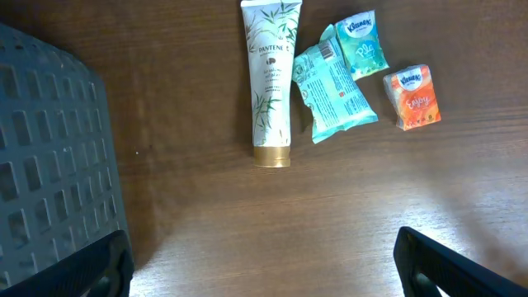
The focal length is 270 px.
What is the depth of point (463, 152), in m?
0.379
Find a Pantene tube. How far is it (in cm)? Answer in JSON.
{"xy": [271, 82], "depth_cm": 32.1}
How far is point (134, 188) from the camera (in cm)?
38.4
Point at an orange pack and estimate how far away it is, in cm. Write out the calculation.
Position in the image: (416, 97)
Edge pixels: (404, 69), (421, 126)
Apparent span = √((421 − 404)² + (126 − 69)²) = 59 px
True span ≈ 7.6 cm
Depth = focal length × true span ÷ apparent span = 270 × 7.6 ÷ 59 = 34.8 cm
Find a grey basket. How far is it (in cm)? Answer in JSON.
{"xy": [49, 165], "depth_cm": 23.1}
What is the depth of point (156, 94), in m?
0.364
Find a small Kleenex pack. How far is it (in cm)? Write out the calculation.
Position in the image: (362, 43)
Edge pixels: (353, 16), (372, 73)
Apparent span = √((372 − 353)² + (73 − 16)²) = 60 px
True span ≈ 7.2 cm
Depth = focal length × true span ÷ apparent span = 270 × 7.2 ÷ 60 = 32.4 cm
